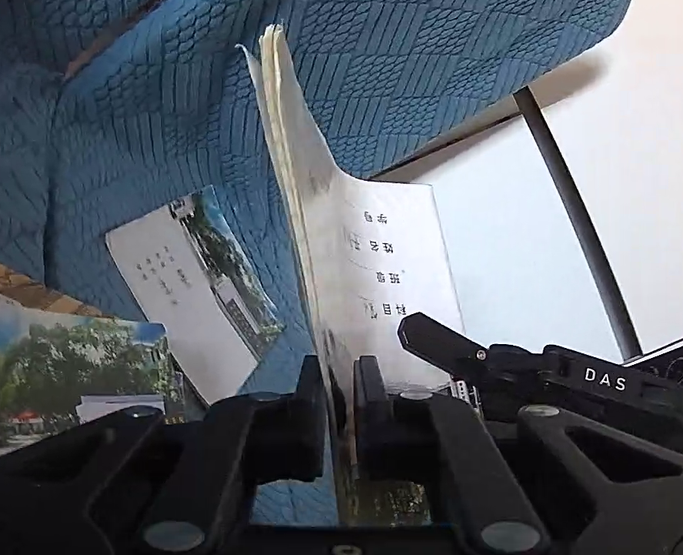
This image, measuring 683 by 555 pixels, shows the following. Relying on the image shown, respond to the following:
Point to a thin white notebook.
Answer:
[380, 255]

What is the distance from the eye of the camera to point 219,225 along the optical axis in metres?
0.570

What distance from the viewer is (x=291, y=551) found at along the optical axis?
0.060 meters

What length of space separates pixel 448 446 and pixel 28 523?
6.1cm

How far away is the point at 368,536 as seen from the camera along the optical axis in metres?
0.063

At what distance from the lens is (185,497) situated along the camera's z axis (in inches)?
2.67

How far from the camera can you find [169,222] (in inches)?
19.37

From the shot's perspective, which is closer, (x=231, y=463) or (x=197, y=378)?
(x=231, y=463)

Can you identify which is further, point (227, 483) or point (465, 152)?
point (465, 152)

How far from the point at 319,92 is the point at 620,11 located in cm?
36.2

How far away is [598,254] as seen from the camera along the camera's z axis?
651 millimetres

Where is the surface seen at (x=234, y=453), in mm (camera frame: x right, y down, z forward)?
(-16, 26, 80)

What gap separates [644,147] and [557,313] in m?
0.242

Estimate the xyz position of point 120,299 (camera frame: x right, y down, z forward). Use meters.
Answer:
(-0.165, 0.018, 0.401)

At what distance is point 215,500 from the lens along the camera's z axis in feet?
0.222

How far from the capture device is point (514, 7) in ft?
1.626

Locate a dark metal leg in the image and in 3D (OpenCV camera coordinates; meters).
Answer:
[580,224], at (0.300, -0.063, 0.668)

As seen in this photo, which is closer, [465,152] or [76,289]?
[76,289]

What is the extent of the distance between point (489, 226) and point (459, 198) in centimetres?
5.8
